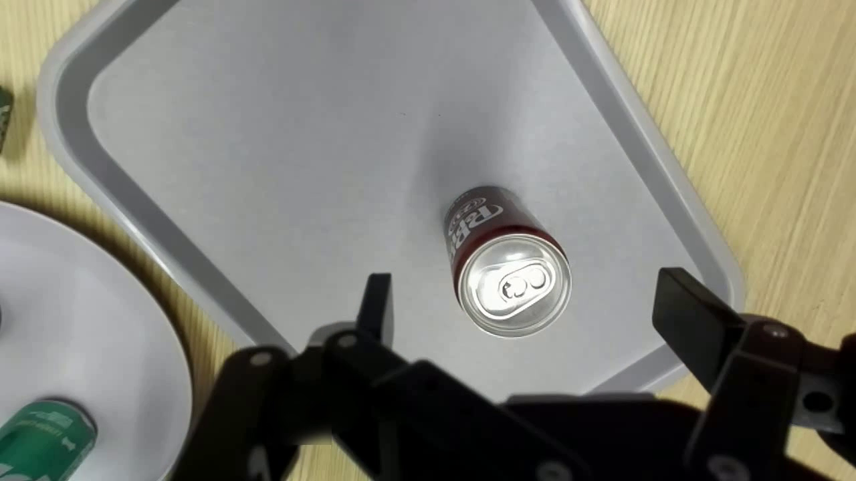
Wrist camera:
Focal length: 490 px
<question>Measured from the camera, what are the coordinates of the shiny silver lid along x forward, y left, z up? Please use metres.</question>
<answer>(0.229, -0.040, -0.015)</answer>
